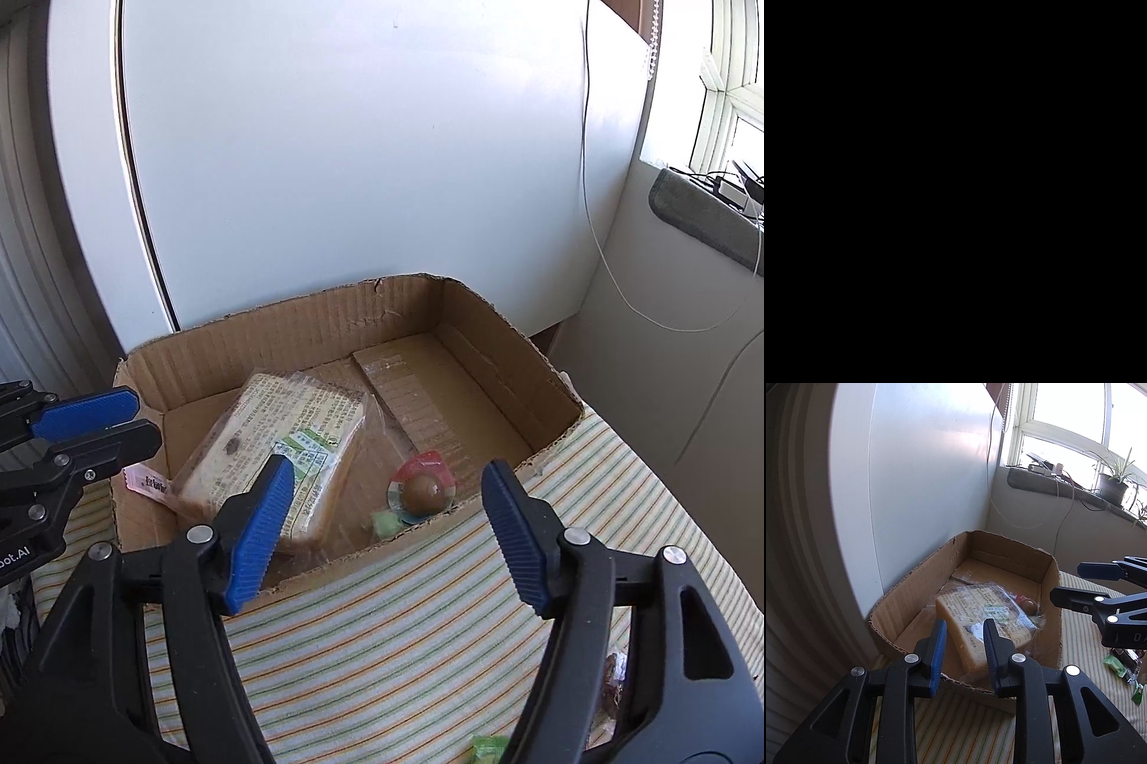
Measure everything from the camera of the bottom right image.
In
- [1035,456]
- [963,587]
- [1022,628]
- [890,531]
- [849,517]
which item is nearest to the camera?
[849,517]

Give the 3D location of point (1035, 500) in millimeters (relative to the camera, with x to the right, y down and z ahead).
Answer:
(295, -277, 595)

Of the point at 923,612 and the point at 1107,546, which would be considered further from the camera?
the point at 1107,546

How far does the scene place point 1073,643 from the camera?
0.209 m

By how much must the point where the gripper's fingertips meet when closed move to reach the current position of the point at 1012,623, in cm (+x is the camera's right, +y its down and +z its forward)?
(5.6, 1.7, 5.9)

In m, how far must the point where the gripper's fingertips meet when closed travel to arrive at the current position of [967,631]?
0.048

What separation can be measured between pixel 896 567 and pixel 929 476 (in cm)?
11.7

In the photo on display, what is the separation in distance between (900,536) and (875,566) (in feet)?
0.163

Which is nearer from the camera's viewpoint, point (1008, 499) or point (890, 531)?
point (890, 531)

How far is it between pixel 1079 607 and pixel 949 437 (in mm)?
258

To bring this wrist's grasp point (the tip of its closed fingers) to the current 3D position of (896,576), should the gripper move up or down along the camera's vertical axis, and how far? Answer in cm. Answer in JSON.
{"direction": "up", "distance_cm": 3.4}

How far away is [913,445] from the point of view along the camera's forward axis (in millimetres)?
143

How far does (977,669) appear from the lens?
0.144m

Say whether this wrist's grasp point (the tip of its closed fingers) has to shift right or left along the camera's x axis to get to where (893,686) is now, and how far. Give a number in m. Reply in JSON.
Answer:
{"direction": "left", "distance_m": 0.032}

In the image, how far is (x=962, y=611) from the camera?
7.61 inches

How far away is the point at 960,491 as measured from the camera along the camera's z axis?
1.050 ft

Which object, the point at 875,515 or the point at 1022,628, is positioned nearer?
the point at 875,515

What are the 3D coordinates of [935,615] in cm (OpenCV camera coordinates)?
(-2.7, 5.5, 22.9)

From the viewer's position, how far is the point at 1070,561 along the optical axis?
2.125ft

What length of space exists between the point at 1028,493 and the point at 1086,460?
966 millimetres

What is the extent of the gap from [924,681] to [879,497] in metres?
0.137

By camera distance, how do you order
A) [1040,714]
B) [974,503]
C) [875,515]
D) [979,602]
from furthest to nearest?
[974,503] > [979,602] > [875,515] > [1040,714]

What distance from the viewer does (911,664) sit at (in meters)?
0.073

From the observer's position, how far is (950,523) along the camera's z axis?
12.58 inches

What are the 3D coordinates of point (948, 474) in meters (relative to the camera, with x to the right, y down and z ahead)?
(-0.013, -0.153, 0.248)

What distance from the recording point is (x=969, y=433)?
0.256m

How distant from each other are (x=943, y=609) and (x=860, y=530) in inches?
4.83
